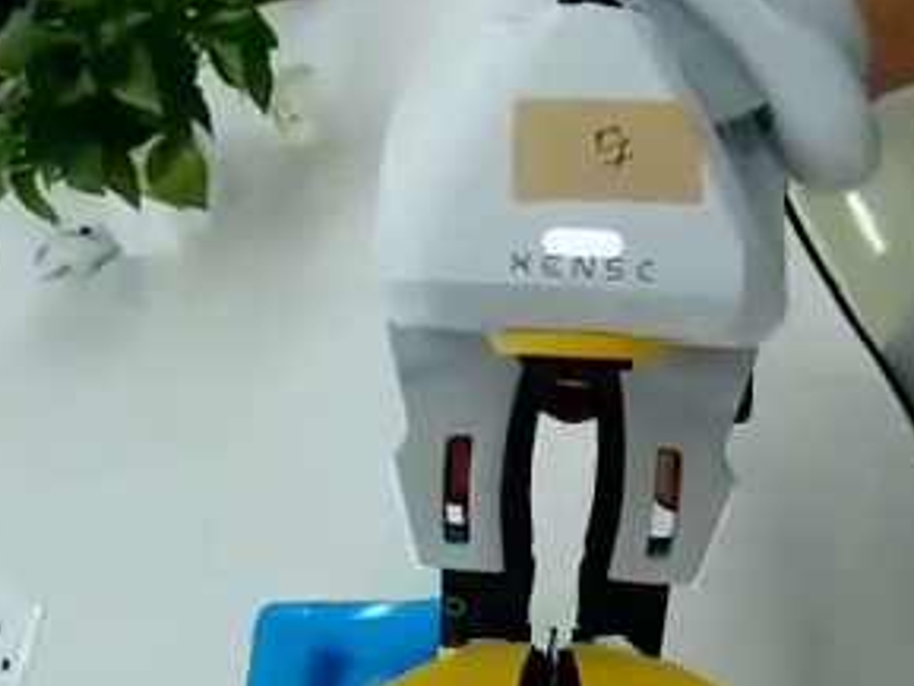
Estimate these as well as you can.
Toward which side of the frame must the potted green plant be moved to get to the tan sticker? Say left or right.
right
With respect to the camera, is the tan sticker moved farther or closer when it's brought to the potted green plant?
farther
